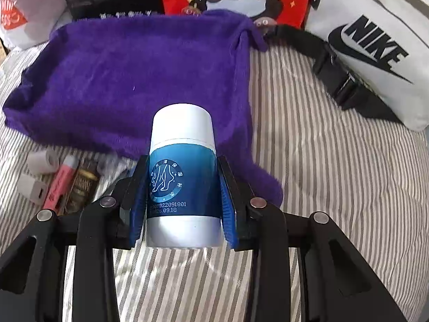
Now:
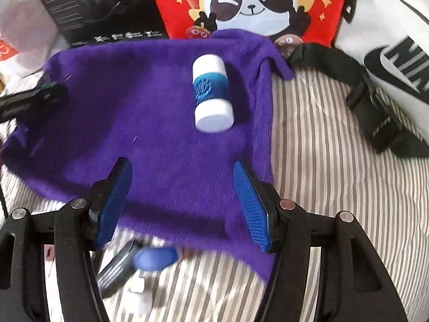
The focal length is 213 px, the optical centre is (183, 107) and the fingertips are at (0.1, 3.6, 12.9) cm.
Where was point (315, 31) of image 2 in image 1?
[287, 15]
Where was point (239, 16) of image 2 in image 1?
[225, 0]
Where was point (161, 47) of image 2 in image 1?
[160, 20]
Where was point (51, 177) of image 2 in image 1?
[53, 125]
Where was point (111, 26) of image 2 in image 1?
[116, 5]
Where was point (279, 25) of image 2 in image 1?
[257, 9]
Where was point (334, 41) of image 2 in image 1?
[303, 25]
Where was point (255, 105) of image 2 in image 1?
[235, 65]
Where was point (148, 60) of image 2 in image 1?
[148, 31]
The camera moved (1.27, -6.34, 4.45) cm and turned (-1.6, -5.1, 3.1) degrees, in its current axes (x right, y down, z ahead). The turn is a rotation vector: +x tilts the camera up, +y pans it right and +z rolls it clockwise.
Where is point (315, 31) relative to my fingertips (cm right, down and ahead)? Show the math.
In image 1: (287, 15)
Lens distortion: too large to triangulate
Depth ~ 21.3 cm
Right of the camera ~ 16.3 cm
Down from the camera ~ -9.3 cm
Offset = (right, down, depth) - fingertips = (16.3, -9.3, 21.3) - (0.1, 3.6, 12.9) = (16.2, -12.9, 8.4) cm
Is that point where the fingertips would close? no
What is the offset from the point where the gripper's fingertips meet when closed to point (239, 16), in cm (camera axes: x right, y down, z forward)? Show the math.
In image 1: (225, 0)
Lens distortion: too large to triangulate
Depth ~ 22.2 cm
Right of the camera ~ 6.4 cm
Down from the camera ~ -10.4 cm
Offset = (right, down, depth) - fingertips = (6.4, -10.4, 22.2) - (0.1, 3.6, 12.9) = (6.3, -14.0, 9.3) cm
Is that point where the fingertips would close? no
